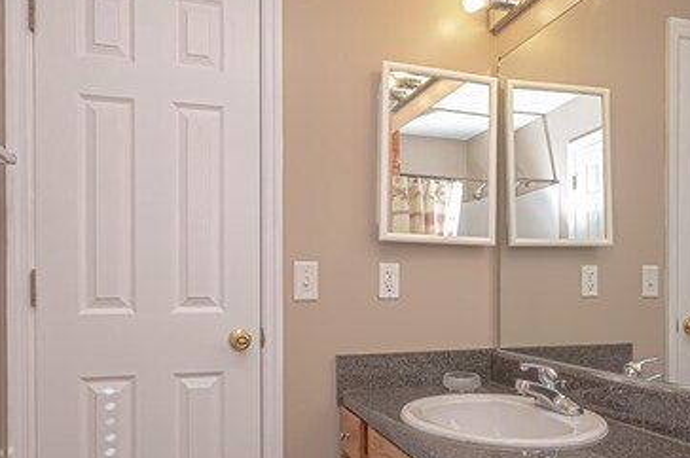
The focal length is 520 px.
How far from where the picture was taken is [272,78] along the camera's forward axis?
5.69 ft

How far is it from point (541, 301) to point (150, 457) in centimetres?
133

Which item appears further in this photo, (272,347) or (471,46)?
(471,46)

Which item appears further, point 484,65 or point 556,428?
point 484,65

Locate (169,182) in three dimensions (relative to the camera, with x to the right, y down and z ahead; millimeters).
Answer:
(-541, -134, 1610)

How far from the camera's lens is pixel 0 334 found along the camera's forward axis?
1.42 meters

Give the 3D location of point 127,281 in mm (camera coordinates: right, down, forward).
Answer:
(-656, 163, 1543)

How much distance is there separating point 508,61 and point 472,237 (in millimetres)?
633

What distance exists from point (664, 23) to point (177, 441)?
1.73 m

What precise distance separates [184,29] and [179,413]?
1.19 meters

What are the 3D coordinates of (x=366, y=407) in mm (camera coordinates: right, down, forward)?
(60, 517, 1439)

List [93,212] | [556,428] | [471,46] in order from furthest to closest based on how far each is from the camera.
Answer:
[471,46]
[93,212]
[556,428]

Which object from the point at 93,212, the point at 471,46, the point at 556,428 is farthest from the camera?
the point at 471,46

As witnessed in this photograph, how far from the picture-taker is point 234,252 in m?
1.64

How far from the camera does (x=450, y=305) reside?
1.84m

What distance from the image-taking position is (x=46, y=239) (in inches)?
58.7

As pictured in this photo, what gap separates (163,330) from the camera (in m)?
1.55

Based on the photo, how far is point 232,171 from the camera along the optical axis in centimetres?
167

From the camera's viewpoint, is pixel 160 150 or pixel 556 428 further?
pixel 160 150

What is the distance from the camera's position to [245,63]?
5.65ft

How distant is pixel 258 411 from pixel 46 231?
2.73 ft

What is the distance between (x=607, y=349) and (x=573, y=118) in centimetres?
70

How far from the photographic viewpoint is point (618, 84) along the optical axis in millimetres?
1459
